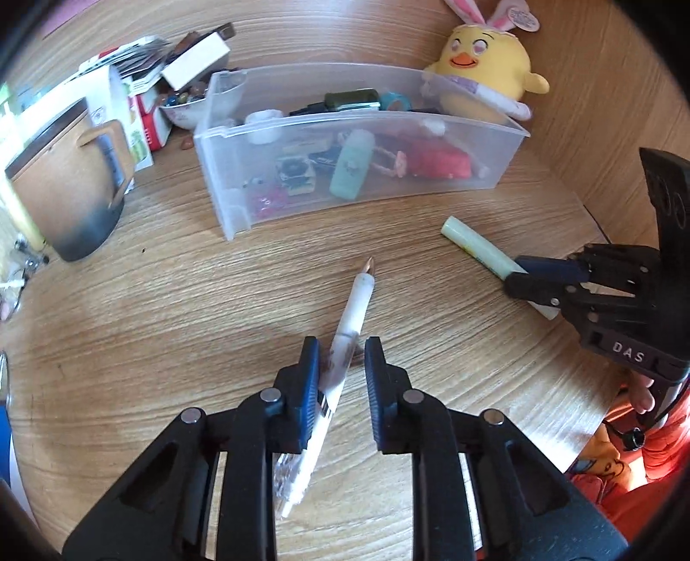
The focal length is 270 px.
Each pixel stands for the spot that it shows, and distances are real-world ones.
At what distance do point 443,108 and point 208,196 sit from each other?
28.1 centimetres

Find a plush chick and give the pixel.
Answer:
(483, 65)

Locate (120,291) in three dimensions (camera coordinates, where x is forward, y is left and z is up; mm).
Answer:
(134, 155, -8)

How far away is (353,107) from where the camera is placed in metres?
0.226

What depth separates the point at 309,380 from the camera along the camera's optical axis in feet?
0.294

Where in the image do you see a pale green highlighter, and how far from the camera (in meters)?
[479,248], 0.167 meters

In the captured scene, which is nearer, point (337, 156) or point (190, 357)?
point (190, 357)

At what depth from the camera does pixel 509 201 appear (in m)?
0.226

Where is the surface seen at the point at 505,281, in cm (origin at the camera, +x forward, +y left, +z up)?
(15.9, -11.1, -0.1)

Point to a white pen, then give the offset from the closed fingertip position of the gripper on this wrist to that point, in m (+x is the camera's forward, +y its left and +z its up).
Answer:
[360, 302], offset (0.007, -0.008, 0.023)

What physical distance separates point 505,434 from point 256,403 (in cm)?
7.4

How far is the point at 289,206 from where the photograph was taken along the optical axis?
0.168 m

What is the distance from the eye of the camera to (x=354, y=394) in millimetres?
121

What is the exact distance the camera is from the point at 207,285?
0.477 feet

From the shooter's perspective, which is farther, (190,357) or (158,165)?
(158,165)

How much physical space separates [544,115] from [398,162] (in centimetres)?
34.8

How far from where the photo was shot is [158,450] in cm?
4.8

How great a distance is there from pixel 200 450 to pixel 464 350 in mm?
137

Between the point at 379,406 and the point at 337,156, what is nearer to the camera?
the point at 379,406

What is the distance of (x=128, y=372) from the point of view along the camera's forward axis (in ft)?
0.356
